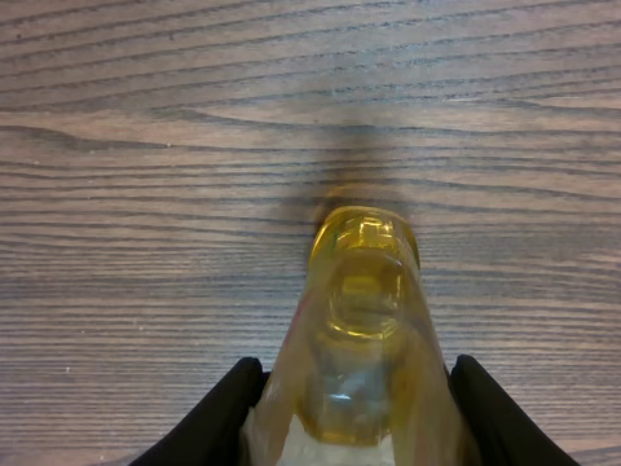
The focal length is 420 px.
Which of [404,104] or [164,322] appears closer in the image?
[404,104]

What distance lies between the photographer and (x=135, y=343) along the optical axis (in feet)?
0.672

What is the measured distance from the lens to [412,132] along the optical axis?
0.173m

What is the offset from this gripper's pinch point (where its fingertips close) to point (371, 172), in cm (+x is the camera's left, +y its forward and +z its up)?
(-1.9, 8.3, 6.0)

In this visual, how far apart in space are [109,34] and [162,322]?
12.5 centimetres

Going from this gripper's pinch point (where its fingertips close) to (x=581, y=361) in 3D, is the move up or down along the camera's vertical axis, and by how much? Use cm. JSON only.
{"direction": "down", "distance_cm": 2.7}

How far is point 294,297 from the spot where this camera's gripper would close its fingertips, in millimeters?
99

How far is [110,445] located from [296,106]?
0.191m

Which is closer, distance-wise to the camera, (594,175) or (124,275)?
(594,175)

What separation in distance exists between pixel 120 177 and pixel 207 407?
0.144 meters

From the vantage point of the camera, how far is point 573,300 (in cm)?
18.2

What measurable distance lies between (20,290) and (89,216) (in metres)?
0.051

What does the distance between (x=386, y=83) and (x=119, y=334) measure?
0.166 metres

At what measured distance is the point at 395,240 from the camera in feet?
0.584

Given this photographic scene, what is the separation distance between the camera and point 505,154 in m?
0.171

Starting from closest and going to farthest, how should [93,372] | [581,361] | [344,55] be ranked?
[344,55] → [581,361] → [93,372]

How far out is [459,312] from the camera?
0.188 m

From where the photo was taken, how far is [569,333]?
7.31 inches

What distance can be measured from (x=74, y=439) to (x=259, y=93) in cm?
19.3

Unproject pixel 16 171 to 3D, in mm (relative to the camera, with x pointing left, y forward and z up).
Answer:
(126, 191, 27)

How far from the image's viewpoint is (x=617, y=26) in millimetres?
156

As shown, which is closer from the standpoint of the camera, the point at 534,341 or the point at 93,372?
the point at 534,341

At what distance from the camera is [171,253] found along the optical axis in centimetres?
19.3

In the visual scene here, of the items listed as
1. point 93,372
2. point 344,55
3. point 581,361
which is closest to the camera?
point 344,55

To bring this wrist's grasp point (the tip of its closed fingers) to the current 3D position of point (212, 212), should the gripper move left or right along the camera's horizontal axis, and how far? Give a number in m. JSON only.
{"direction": "left", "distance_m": 0.049}

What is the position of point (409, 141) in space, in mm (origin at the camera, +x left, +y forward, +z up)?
(-42, 173, 38)

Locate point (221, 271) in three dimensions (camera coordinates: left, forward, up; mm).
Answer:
(39, 193, -17)
